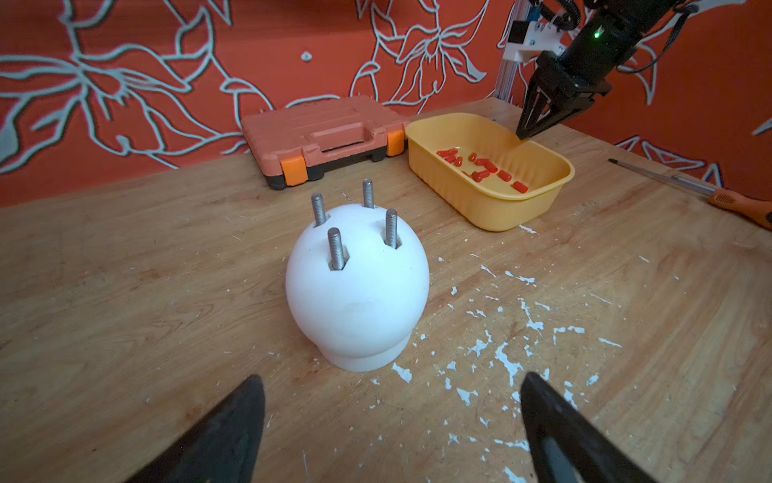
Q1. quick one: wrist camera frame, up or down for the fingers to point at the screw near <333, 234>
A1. up

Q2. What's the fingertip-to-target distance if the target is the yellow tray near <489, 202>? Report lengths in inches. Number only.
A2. 11.1

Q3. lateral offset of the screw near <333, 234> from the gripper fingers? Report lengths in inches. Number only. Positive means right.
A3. -1.3

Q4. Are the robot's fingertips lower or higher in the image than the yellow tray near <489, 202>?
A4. lower

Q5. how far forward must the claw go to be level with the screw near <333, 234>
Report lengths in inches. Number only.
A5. 3.3

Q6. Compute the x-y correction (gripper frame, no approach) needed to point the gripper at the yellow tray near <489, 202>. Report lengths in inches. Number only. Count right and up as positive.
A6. [4.8, -1.2]

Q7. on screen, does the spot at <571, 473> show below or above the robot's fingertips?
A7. below

